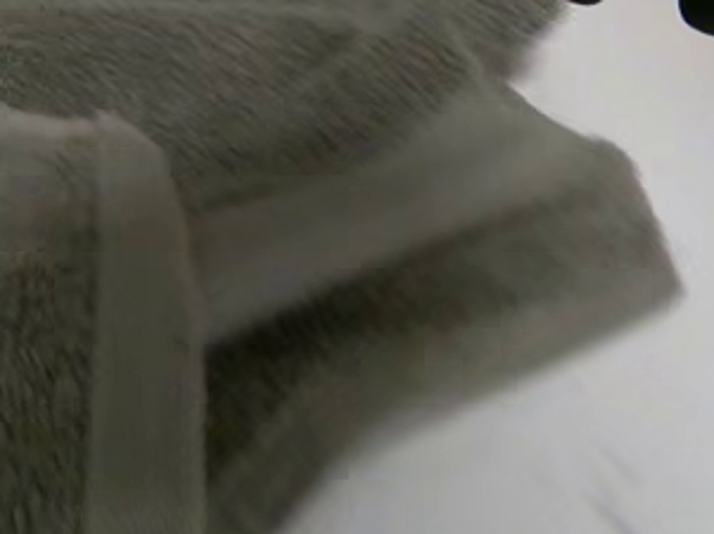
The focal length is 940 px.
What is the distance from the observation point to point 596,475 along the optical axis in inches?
10.64

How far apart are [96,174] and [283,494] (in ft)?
0.29

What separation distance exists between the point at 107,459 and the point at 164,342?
31mm

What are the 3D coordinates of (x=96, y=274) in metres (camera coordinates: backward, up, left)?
(-0.212, -0.001, 0.059)

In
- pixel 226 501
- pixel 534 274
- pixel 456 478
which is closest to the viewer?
pixel 226 501

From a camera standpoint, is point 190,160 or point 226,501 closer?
point 226,501

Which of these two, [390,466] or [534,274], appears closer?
[390,466]

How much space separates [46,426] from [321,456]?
2.56 inches

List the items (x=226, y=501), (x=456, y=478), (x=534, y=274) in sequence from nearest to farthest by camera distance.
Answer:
(x=226, y=501) < (x=456, y=478) < (x=534, y=274)

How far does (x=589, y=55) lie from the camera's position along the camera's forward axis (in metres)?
0.39

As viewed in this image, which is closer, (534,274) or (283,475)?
(283,475)

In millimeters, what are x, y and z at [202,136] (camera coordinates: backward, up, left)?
(-250, 35, 42)

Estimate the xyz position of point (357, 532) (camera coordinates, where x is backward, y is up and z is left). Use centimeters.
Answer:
(-21.9, -6.1, 0.0)

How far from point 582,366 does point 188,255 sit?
13.0 centimetres

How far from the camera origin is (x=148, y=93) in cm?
24.6

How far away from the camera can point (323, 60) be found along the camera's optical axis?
288 millimetres

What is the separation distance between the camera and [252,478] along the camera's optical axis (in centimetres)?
21.2

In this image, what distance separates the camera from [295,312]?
239 millimetres

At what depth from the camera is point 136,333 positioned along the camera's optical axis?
0.21 m

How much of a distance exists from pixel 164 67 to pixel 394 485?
0.13 meters

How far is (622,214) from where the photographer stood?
0.34 m

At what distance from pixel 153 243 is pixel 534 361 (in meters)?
0.12

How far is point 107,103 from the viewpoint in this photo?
0.24 meters
